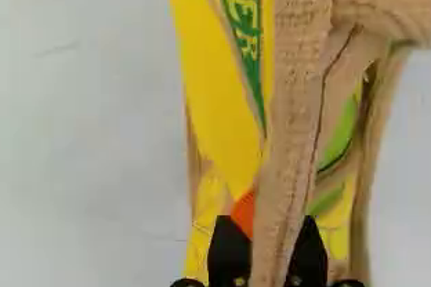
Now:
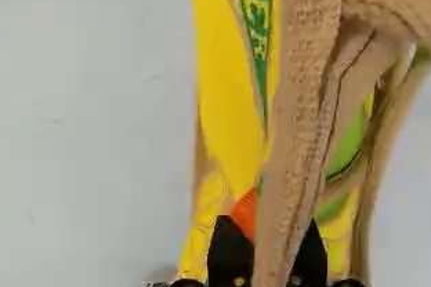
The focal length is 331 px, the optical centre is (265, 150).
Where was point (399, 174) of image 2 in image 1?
[410, 185]
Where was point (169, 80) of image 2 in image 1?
[76, 58]
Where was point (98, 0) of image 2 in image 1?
out of view
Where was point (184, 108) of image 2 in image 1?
[103, 99]
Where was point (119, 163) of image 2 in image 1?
[9, 183]
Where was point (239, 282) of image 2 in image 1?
on the gripper
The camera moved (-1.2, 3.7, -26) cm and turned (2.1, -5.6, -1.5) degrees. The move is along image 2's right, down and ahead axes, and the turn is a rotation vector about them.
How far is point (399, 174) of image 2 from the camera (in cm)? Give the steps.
Match in image 1: (410, 185)
Lens distortion: small
With the camera's turn undone = (410, 185) rotated by (-2.1, 5.6, 1.5) degrees = (450, 204)
Parallax in x = 450 - 399 = 51 px
Pixels from centre = 450 - 265 = 185 px
Depth = (focal length · move right - pixels from centre · move ahead) / parallax = (331 · (-1.2) - 185 · (-26)) / 51 = (-397.2 - (-4810)) / 51 = 4412.8 / 51 = 86.5 cm
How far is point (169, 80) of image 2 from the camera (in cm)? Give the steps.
Match in image 1: (76, 58)
Lens distortion: small
With the camera's turn undone = (76, 58) rotated by (-2.1, 5.6, 1.5) degrees = (120, 71)
Parallax in x = 120 - 169 = -49 px
Pixels from centre = 120 - 265 = -145 px
Depth = (focal length · move right - pixels from centre · move ahead) / parallax = (331 · (-1.2) - (-145) · (-26)) / (-49) = (-397.2 - 3770) / (-49) = -4167.2 / (-49) = 85.0 cm
